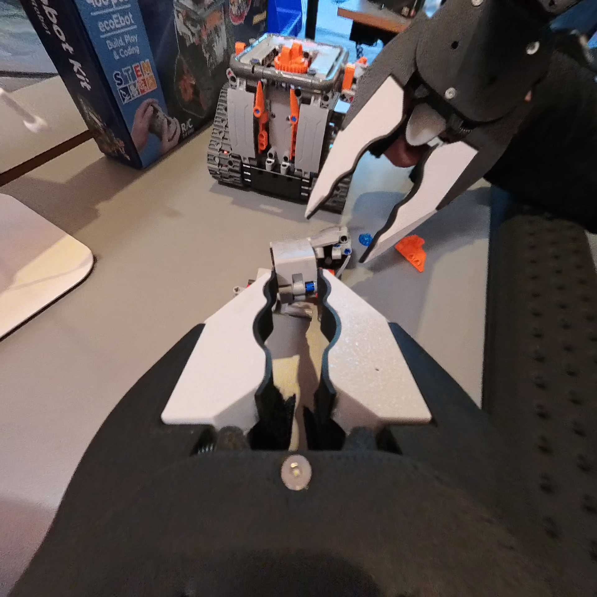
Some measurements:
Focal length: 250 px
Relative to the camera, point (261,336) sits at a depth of 10 centimetres.
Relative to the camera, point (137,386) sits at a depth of 7 centimetres.
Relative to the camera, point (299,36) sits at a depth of 199 centimetres.
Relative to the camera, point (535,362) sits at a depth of 19 centimetres.
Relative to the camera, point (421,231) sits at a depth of 29 centimetres.
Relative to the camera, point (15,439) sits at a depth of 15 centimetres.
